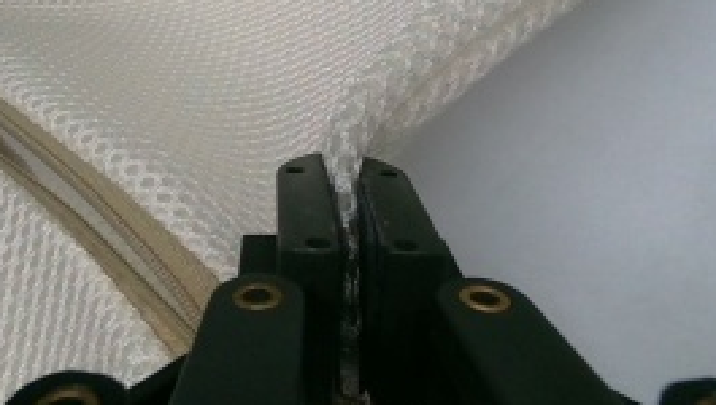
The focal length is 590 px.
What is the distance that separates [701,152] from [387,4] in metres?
0.09

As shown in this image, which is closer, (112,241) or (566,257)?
(112,241)

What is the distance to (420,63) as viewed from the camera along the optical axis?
0.12 metres

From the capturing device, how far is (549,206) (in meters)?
0.15

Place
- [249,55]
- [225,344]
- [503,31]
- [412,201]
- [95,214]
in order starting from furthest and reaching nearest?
[249,55], [503,31], [95,214], [412,201], [225,344]

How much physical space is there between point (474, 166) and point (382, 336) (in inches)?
3.56

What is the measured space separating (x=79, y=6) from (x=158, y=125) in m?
0.08

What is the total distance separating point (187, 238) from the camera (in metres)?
0.10

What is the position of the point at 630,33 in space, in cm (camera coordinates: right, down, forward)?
(7.9, -4.9, 18.0)

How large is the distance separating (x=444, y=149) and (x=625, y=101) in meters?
0.05

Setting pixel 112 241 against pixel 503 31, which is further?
pixel 503 31

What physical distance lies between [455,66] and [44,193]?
92 millimetres

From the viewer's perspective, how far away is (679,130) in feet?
0.54

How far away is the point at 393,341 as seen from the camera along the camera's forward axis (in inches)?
3.08

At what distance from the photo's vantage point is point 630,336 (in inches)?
5.44

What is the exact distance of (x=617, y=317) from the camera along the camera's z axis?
0.14 metres

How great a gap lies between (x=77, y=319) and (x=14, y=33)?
102 millimetres

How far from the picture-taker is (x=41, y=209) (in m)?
0.11

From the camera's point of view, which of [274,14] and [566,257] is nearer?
[566,257]

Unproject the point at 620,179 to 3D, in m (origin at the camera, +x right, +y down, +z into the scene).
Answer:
(0.065, -0.006, 0.157)

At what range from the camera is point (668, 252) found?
5.80 inches

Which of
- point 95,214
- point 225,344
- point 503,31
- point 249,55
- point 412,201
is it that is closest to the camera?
point 225,344

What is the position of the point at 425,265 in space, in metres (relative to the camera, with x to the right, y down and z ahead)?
(0.008, 0.008, 0.077)
